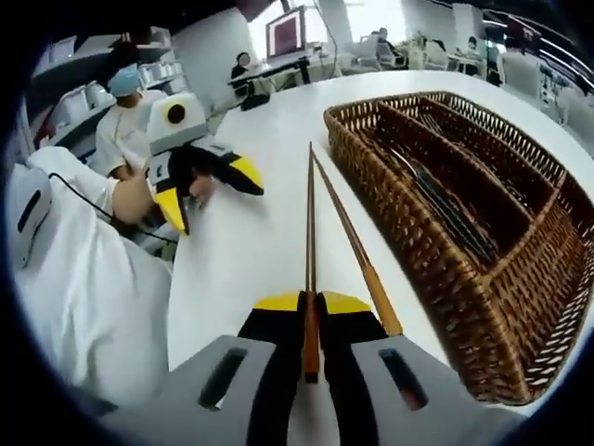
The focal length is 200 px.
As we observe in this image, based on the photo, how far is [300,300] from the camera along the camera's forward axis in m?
0.096

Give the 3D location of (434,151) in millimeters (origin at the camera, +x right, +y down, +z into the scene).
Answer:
(128, -58, 163)

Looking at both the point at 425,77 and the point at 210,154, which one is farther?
the point at 425,77

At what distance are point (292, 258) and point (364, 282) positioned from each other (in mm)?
56

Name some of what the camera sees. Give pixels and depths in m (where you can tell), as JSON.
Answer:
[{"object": "white table", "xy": [241, 251], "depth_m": 0.155}, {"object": "wicker tray", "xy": [436, 270]}]

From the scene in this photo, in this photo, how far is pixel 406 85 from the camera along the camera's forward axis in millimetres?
366

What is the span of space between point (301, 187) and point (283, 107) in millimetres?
219

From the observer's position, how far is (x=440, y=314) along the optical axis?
0.319ft

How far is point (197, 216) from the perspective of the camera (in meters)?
0.189

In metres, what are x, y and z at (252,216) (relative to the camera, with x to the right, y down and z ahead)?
(-0.051, 0.007, 0.177)

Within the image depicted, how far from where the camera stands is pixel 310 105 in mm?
318

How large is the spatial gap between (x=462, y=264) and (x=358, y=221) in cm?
9.3

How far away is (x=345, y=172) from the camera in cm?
19.7

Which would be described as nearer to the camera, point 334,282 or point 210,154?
point 334,282

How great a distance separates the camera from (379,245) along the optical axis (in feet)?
0.464

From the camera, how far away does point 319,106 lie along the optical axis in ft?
1.013

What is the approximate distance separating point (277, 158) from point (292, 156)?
0.018 m

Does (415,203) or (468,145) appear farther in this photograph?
(468,145)
